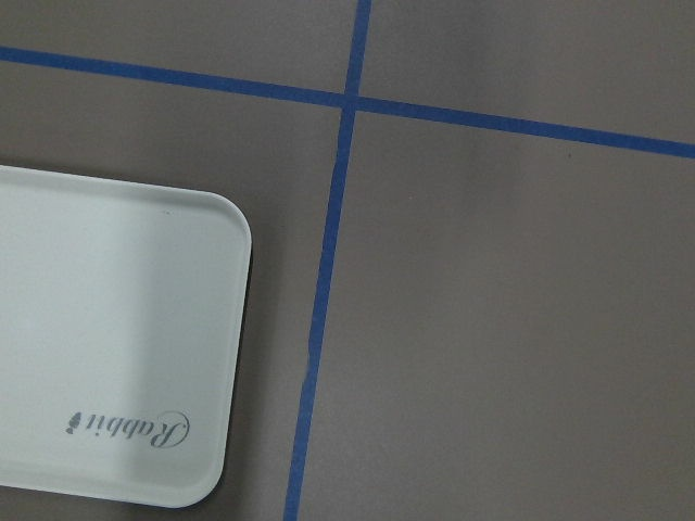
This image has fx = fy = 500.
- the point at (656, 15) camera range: 36.6 cm
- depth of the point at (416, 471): 36.8 cm
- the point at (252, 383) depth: 36.6 cm
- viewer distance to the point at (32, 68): 36.1 cm
